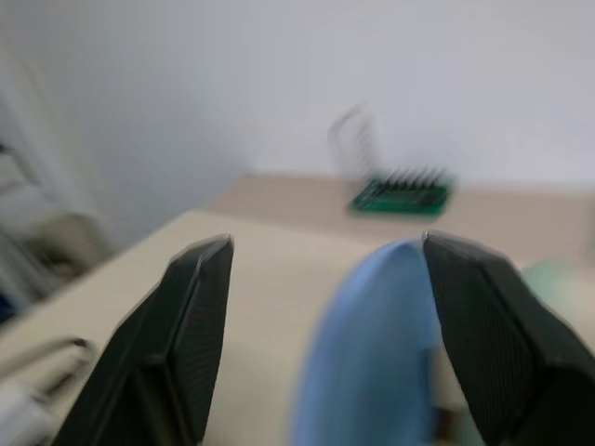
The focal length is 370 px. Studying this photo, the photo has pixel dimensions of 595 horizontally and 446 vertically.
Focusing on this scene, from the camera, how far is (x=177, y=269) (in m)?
0.075

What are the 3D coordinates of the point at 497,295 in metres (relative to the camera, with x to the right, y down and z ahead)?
(0.038, 0.013, 0.067)

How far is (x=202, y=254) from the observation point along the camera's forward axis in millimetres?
81

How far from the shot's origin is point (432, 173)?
27.20 inches

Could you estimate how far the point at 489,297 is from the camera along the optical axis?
68 mm

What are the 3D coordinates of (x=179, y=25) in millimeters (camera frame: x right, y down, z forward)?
(-254, -445, 821)

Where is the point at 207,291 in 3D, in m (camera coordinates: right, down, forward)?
(-0.017, 0.014, 0.074)

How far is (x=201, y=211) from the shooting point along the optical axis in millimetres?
826

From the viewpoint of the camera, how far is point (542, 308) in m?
0.064

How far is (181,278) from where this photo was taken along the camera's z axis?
0.072 m

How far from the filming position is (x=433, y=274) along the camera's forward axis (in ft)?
0.317

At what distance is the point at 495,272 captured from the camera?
0.071 metres
